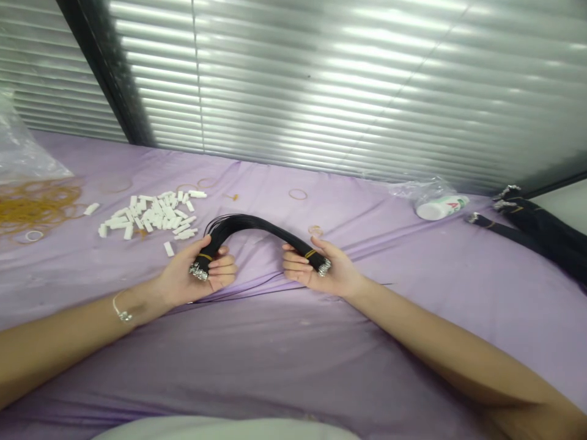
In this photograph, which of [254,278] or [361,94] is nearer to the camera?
[254,278]

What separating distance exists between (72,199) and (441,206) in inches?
29.79

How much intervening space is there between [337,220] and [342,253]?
0.16 metres

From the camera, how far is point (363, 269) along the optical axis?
0.38m

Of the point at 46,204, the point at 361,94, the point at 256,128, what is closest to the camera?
the point at 46,204

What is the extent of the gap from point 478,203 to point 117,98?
0.93 metres

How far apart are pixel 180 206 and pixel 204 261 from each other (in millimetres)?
174

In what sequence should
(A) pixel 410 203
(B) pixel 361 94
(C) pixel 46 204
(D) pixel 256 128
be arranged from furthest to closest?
(A) pixel 410 203 > (D) pixel 256 128 > (B) pixel 361 94 > (C) pixel 46 204

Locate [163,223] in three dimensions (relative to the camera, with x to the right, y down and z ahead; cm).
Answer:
(-22.7, 0.8, 29.7)

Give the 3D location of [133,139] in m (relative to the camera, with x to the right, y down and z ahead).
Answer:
(-0.386, -0.265, 0.395)

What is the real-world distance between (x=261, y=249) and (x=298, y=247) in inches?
2.52

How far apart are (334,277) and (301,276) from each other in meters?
0.05

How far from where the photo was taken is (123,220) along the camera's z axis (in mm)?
274

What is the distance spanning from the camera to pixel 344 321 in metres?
0.30

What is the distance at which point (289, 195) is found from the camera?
17.57 inches

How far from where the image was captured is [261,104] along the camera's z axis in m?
0.44

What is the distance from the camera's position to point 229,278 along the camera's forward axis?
9.82 inches

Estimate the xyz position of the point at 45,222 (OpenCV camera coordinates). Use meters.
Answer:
(-0.399, 0.006, 0.231)

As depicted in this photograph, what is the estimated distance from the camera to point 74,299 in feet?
0.65

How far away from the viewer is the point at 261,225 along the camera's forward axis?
322mm

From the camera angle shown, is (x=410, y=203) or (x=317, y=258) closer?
(x=317, y=258)

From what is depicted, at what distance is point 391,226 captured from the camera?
480 millimetres
